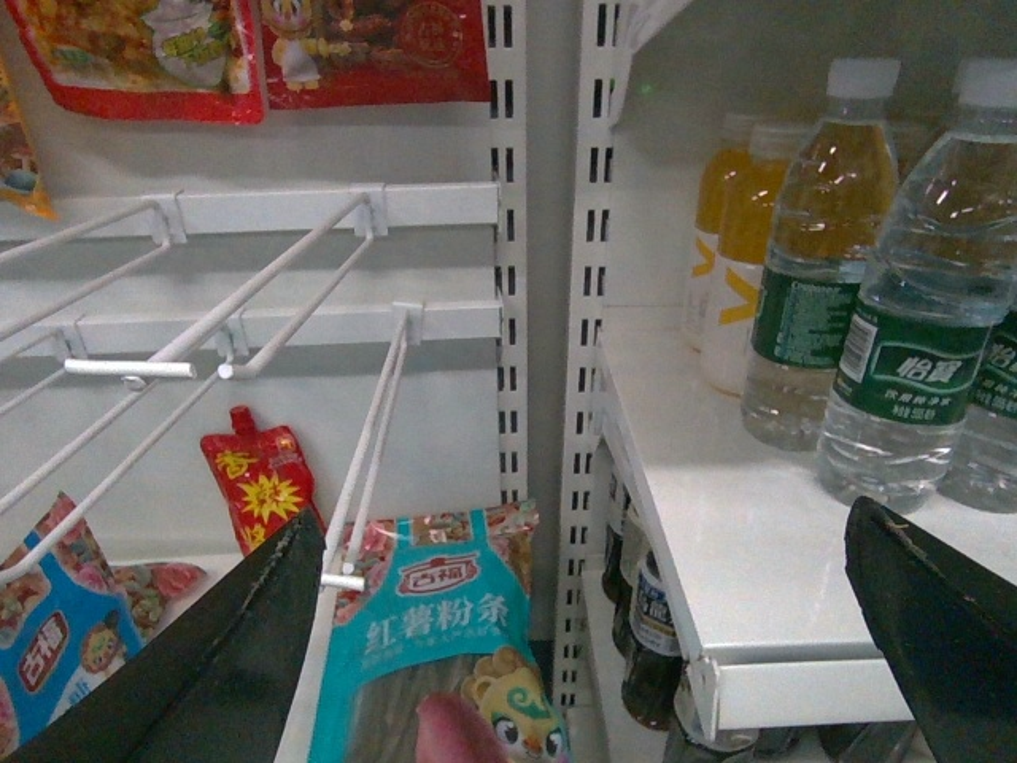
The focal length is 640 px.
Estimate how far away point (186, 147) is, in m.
0.47
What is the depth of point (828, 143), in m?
0.34
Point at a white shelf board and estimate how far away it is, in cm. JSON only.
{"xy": [747, 531], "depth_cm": 35.1}
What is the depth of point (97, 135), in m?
0.46
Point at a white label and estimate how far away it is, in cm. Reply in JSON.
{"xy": [736, 278], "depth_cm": 43.4}
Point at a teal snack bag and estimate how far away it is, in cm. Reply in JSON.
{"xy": [69, 631], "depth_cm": 39.1}
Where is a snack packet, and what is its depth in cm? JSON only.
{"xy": [124, 59], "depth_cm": 41.0}
